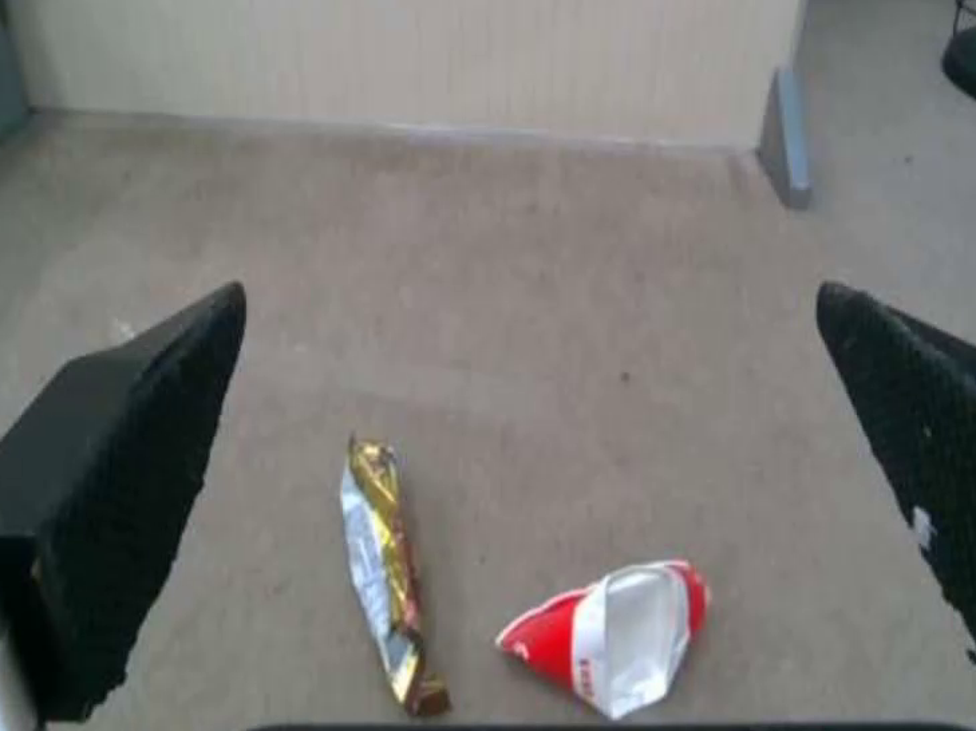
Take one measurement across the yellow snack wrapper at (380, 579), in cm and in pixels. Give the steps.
Real size: about 5.1 cm
Edges: (352, 586), (415, 572)
Size in pixels = sqrt((415 - 352)^2 + (586 - 572)^2) = 65 px
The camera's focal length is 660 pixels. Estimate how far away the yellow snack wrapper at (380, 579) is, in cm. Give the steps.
Distance from the camera = focal length * real size / size in pixels = 660 * 5.1 / 65 = 51.8 cm
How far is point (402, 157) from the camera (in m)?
1.025
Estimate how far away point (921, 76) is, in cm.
131.2
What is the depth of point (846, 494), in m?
0.585
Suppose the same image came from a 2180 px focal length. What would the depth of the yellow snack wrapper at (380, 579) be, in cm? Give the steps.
Distance from the camera = focal length * real size / size in pixels = 2180 * 5.1 / 65 = 171.0 cm
